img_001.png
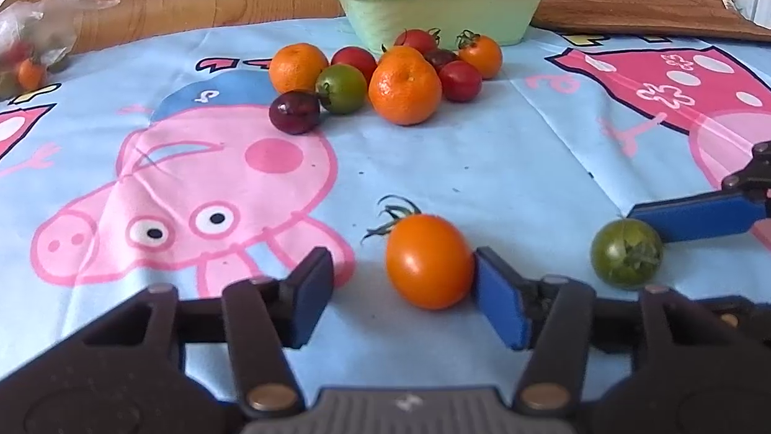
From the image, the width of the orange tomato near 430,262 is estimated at 1.1 inches.
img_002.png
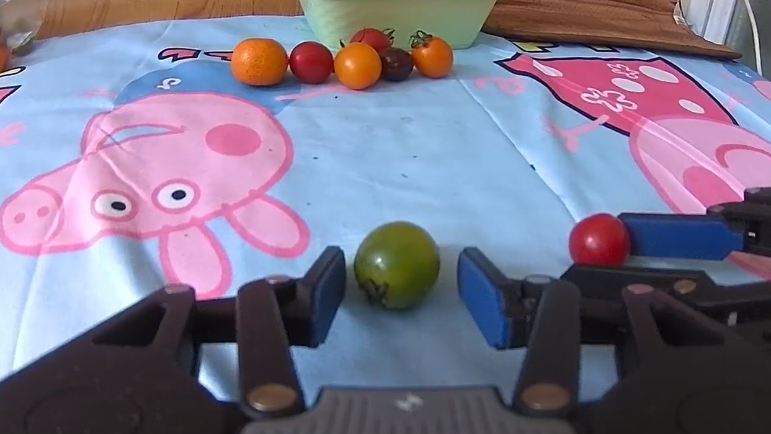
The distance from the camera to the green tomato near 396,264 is 5.6 inches.
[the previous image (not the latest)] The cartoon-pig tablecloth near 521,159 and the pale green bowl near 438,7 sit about 6.0 inches from each other.
